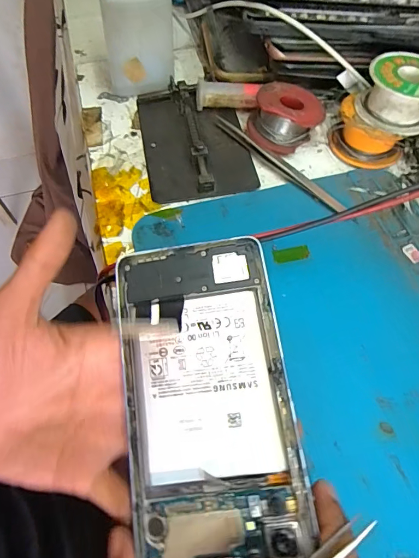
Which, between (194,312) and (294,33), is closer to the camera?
(194,312)

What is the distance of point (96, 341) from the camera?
0.192m

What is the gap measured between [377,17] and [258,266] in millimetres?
246

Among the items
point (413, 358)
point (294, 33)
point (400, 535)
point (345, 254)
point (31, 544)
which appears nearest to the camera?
point (400, 535)

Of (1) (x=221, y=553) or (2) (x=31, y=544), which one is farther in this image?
(2) (x=31, y=544)

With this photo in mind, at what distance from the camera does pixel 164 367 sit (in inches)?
7.11

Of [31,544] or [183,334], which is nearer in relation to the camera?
[183,334]

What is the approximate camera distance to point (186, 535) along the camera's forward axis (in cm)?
16.3

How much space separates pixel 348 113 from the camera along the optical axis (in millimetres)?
286

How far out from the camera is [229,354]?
0.181 meters

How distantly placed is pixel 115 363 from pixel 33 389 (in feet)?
0.145

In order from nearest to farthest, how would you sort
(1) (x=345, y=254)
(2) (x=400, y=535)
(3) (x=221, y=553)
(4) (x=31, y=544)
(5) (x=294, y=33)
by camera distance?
(3) (x=221, y=553) < (2) (x=400, y=535) < (1) (x=345, y=254) < (5) (x=294, y=33) < (4) (x=31, y=544)

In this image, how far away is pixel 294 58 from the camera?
0.309 meters

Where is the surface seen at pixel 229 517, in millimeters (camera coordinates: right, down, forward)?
(8, 97, 164)

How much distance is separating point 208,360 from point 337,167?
19.6cm

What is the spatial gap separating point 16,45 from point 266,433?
1.537m

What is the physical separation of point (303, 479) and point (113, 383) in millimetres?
94

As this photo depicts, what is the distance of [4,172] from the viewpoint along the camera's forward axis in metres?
1.567

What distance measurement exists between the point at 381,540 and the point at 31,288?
7.86 inches

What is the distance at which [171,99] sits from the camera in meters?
0.327

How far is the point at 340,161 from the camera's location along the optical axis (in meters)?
0.303

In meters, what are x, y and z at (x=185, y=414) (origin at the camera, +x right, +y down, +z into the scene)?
(-0.011, 0.059, 0.175)

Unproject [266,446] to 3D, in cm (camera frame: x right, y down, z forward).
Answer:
(2.4, 7.1, 17.0)
